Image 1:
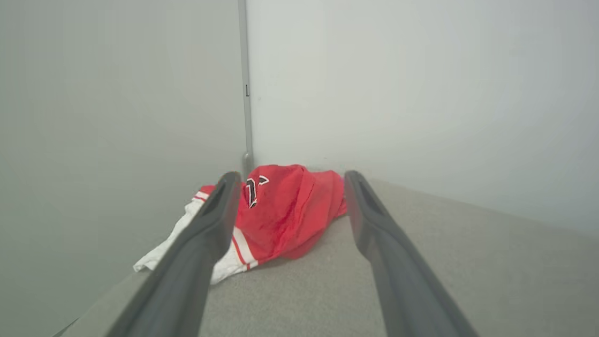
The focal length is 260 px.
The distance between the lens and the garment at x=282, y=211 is 0.31 m.
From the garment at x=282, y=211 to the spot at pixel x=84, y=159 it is 0.41 m.
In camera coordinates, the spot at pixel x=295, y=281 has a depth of 0.28 m.
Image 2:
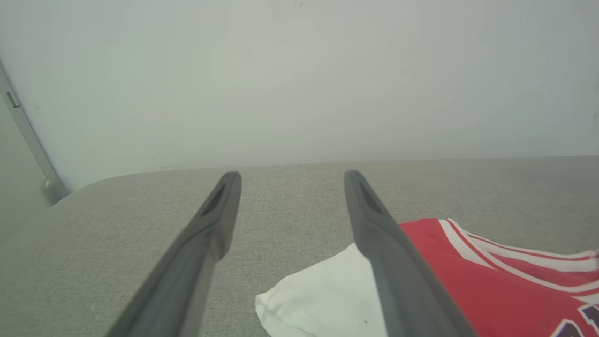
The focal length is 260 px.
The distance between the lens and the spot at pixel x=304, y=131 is 0.62 m.
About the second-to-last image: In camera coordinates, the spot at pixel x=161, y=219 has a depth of 0.66 m.
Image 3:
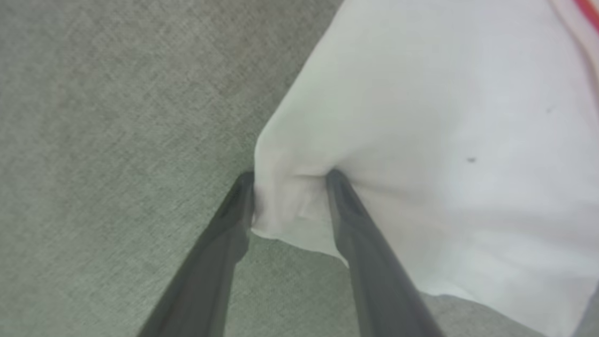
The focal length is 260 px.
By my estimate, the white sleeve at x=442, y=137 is 0.09 m from the camera.
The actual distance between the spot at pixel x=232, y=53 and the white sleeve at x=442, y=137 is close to 0.08 m.
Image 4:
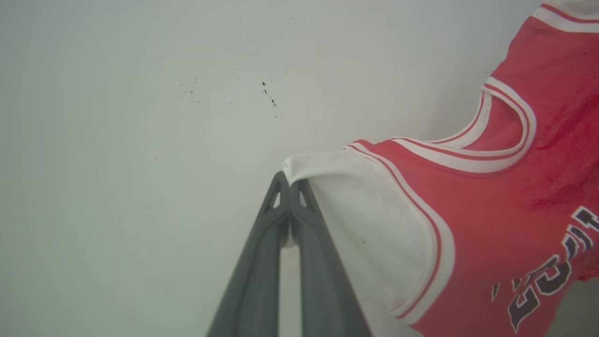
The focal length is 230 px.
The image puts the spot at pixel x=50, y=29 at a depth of 0.24 m.
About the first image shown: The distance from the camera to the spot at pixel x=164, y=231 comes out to 0.67 m.
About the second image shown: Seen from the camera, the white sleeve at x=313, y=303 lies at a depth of 0.22 m.
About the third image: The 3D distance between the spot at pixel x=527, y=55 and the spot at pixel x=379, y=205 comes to 0.07 m.
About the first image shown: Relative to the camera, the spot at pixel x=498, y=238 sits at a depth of 0.34 m.
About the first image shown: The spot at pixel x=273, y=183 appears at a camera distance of 0.32 m.
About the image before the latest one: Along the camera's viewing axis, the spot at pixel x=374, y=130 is 0.09 m out.
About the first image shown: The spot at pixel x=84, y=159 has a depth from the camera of 0.47 m.
